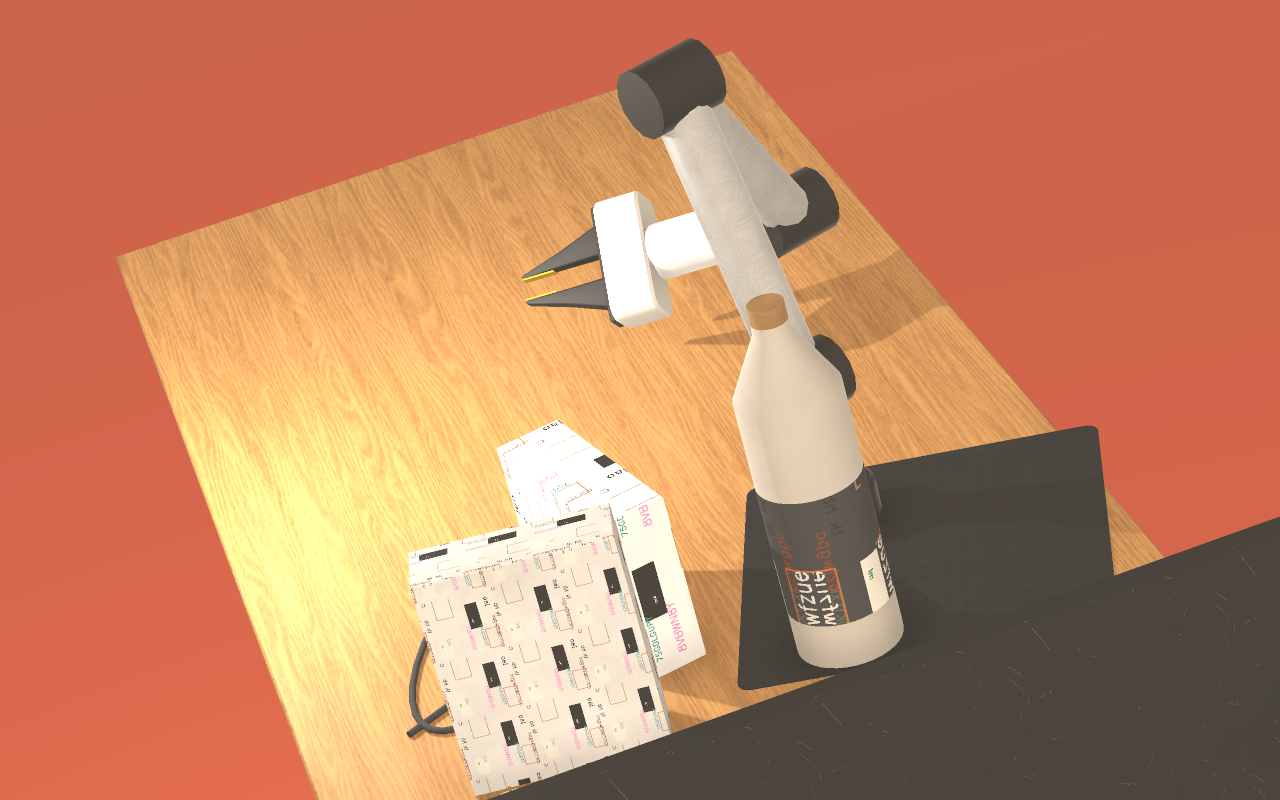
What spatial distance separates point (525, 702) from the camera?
3081 millimetres

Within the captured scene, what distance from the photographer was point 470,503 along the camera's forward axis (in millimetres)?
3544

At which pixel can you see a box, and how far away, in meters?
(539, 647), 3.059 meters

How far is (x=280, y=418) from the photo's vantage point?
378.6cm

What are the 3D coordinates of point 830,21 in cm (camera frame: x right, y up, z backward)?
(30.8, 61.3, -639.0)

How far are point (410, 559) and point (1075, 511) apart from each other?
57.9 centimetres

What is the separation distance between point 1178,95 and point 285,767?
1843mm

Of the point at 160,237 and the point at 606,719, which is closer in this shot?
the point at 606,719

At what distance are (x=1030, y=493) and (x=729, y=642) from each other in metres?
0.296

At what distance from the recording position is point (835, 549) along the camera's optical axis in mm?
3100

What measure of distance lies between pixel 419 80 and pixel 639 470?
124.00 inches

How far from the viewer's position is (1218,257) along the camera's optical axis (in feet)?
17.563

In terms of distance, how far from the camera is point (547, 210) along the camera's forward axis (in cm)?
405.6

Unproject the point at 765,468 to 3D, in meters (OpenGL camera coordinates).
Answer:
(0.098, -0.053, -3.078)

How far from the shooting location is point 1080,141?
5.774m

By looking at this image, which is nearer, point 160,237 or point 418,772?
point 418,772

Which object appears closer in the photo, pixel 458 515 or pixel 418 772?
pixel 418 772

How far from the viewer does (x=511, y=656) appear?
3.061 metres
